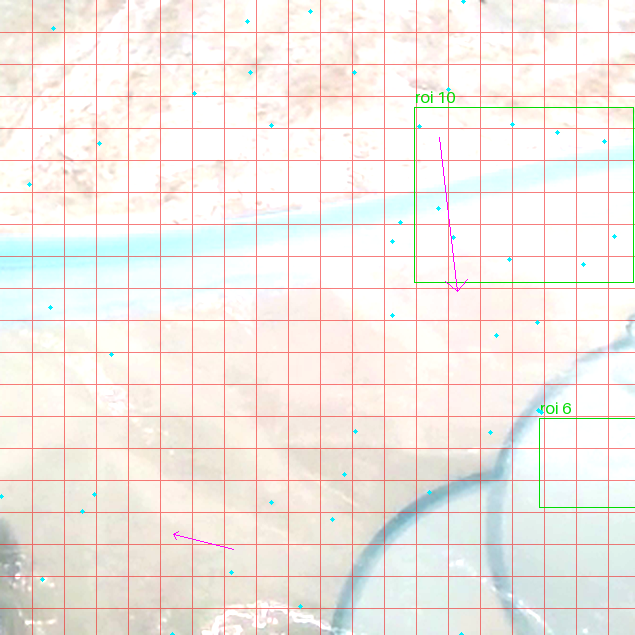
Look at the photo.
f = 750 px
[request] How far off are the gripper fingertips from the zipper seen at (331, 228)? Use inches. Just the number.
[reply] 5.2
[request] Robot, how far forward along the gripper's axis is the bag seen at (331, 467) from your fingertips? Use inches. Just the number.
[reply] 2.2
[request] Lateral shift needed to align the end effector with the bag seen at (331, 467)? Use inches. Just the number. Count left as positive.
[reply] +0.4
